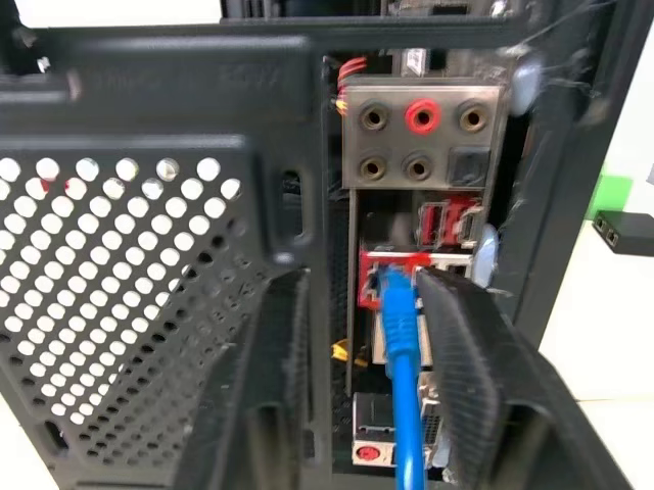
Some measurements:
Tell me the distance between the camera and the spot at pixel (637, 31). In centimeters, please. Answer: about 8.5cm
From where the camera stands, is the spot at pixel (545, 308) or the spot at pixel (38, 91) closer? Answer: the spot at pixel (38, 91)
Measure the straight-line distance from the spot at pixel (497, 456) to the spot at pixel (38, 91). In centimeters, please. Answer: about 12.8cm
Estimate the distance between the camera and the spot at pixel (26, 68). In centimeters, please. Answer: about 9.7cm
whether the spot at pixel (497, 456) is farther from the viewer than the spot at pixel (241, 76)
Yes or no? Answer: no
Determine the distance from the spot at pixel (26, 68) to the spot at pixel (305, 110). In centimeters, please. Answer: about 6.9cm
